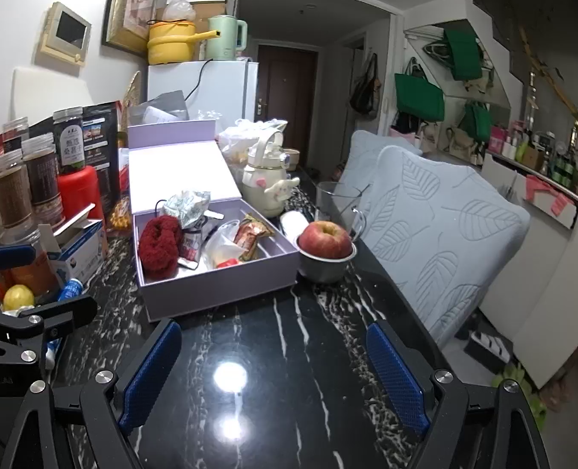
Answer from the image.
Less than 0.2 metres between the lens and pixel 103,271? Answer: No
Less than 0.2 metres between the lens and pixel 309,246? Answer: No
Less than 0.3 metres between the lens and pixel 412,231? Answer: No
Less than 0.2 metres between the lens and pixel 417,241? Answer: No
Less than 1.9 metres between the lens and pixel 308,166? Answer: No
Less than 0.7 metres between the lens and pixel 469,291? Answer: Yes
